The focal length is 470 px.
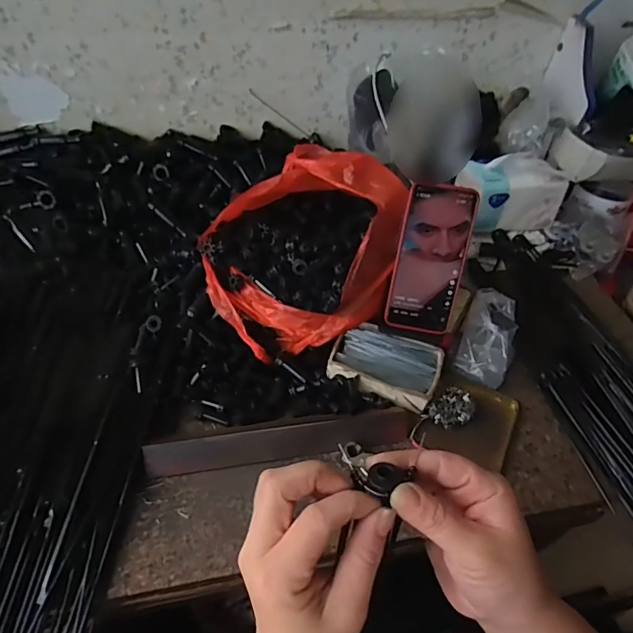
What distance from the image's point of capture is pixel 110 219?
68.8 centimetres

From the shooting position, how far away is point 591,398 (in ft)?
1.87

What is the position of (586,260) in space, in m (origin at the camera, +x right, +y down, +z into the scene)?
(0.435, -0.080, 0.780)

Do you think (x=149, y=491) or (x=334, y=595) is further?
(x=149, y=491)

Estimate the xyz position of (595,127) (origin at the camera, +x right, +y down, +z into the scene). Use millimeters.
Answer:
(442, -288, 799)

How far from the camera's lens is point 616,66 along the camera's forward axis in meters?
0.84

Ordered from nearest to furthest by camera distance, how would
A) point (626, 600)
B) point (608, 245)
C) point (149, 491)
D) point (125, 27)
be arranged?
point (149, 491) < point (125, 27) < point (608, 245) < point (626, 600)

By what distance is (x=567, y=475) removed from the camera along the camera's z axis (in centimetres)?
51.1

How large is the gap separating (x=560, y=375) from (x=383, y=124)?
416 millimetres

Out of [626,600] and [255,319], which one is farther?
[626,600]

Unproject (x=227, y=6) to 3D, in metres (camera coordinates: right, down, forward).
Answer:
(-0.120, -0.406, 0.697)

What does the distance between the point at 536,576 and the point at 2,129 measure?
0.87 m

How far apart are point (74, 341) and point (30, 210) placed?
0.840 ft

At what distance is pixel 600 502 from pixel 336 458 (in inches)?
11.68

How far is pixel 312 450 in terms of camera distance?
1.641 ft

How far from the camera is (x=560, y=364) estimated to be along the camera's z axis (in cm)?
60.5

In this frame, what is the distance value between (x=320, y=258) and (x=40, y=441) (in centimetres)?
36.3

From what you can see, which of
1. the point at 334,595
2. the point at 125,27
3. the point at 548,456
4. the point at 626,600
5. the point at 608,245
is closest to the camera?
the point at 334,595

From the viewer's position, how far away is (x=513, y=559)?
0.24 meters

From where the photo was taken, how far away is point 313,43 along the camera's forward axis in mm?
758

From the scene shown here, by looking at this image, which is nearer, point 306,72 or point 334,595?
point 334,595

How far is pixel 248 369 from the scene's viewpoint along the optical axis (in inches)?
21.79

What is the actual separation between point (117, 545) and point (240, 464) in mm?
139
